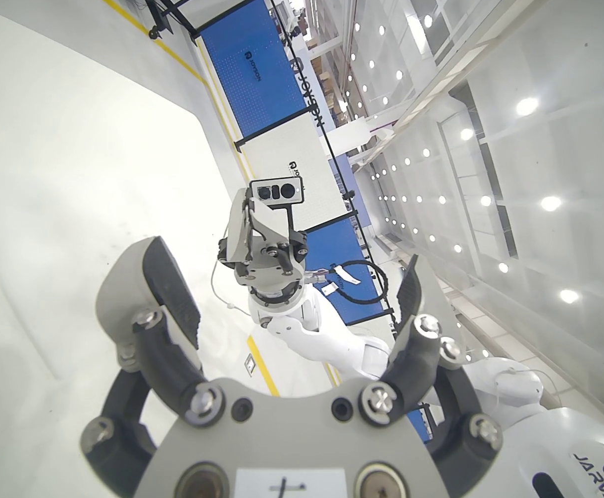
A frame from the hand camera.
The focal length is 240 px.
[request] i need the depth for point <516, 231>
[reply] 5.20 m.
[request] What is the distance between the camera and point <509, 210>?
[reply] 5.24 m.
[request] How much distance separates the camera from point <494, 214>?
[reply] 5.36 m.
